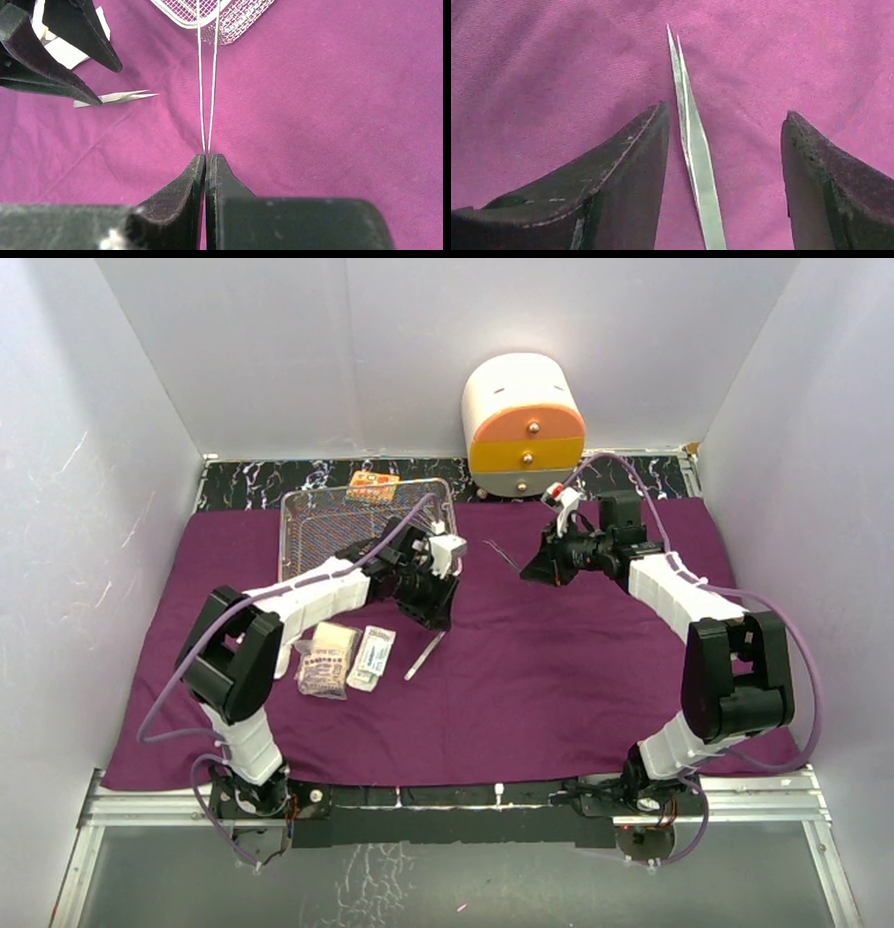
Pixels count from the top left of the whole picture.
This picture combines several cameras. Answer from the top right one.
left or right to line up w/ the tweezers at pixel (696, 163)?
I'm going with left.
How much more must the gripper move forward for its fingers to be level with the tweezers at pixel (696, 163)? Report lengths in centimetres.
Roughly 1.4 centimetres.
